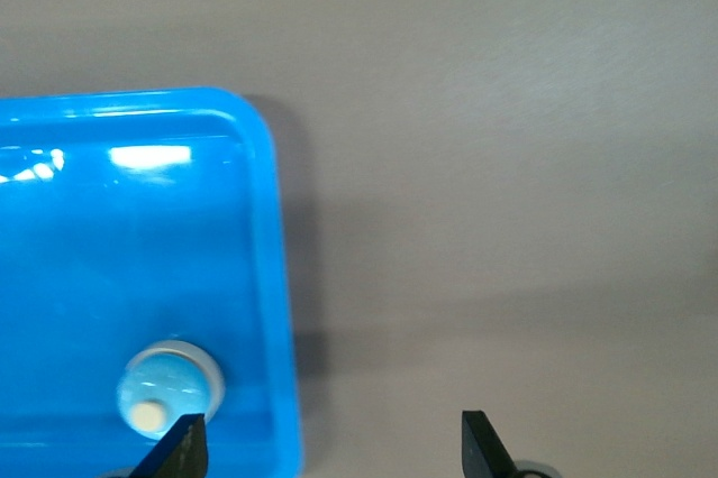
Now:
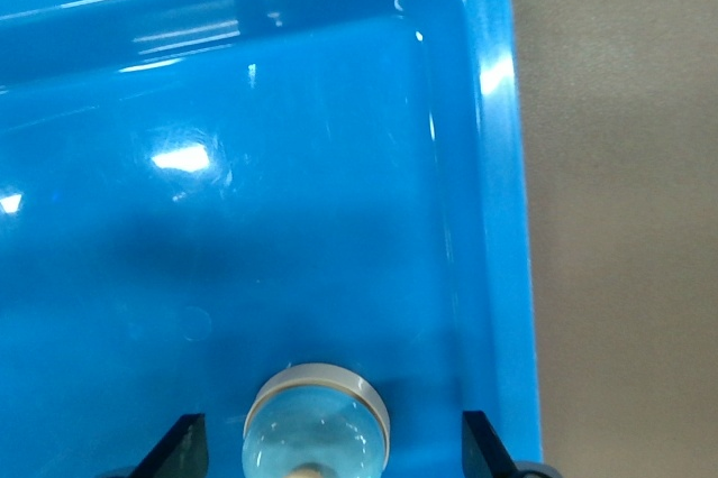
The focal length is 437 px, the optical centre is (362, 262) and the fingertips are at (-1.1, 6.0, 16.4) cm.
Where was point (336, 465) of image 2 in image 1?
[170, 401]
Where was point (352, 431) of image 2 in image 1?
[185, 381]
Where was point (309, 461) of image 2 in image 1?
[153, 398]
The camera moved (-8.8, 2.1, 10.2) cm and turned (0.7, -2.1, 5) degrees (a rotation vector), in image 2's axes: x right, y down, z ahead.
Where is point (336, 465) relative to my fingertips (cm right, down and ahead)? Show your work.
Same point in image 1: (170, 401)
Lens distortion: small
Corrected for the turn = (170, 401) rotated by (-0.7, 2.1, -5) degrees = (201, 420)
Shift in x = 201 - 336 = -135 px
Pixels from centre = 201 - 362 = -161 px
Depth = (focal length × move right - pixels from centre × move ahead) / shift = (437 × (-8.8) - (-161) × 10.2) / (-135) = (-3845.6 - (-1642.2)) / (-135) = -2203.4 / (-135) = 16.3 cm
Right of the camera = (x - centre x) × depth / focal length = (336 - 362) × 16.3 / 437 = -1.0 cm
Down from the camera = (y - centre y) × depth / focal length = (465 - 262) × 16.3 / 437 = 7.6 cm
Offset = (right, down, depth) - fingertips = (-1.0, 7.6, 16.3) - (-1.1, 6.0, 16.4) = (0.1, 1.6, -0.1) cm
Is that point where the fingertips would close? maybe
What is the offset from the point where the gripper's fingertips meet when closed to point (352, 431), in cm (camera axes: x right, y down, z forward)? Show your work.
Same point in image 1: (185, 381)
Lens distortion: small
Corrected for the turn = (185, 381) rotated by (-0.7, 2.1, -5) degrees = (214, 399)
Shift in x = 214 - 352 = -138 px
Pixels from centre = 214 - 362 = -148 px
Depth = (focal length × move right - pixels from centre × move ahead) / shift = (437 × (-8.8) - (-148) × 10.2) / (-138) = (-3845.6 - (-1509.6)) / (-138) = -2336 / (-138) = 16.9 cm
Right of the camera = (x - centre x) × depth / focal length = (352 - 362) × 16.9 / 437 = -0.4 cm
Down from the camera = (y - centre y) × depth / focal length = (431 - 262) × 16.9 / 437 = 6.5 cm
Offset = (right, down, depth) - fingertips = (-0.4, 6.5, 16.9) - (-1.1, 6.0, 16.4) = (0.7, 0.5, 0.5) cm
Is that point where the fingertips would close? maybe
